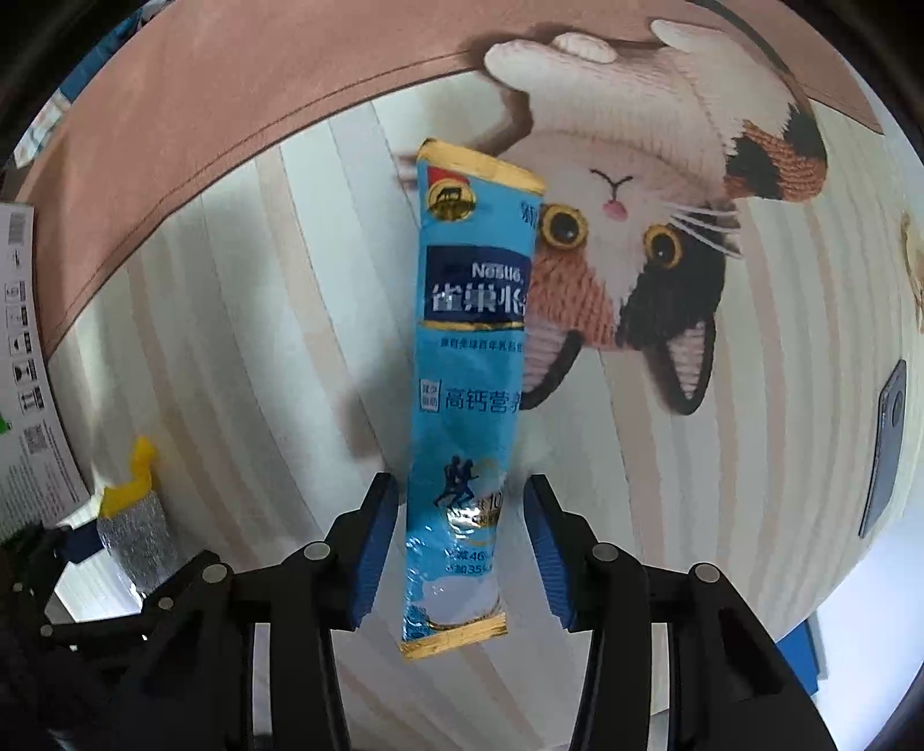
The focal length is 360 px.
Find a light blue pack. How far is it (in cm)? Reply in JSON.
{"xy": [479, 204], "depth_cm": 7.3}
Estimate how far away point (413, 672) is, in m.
0.12
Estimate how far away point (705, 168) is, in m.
0.08
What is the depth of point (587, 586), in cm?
6.5
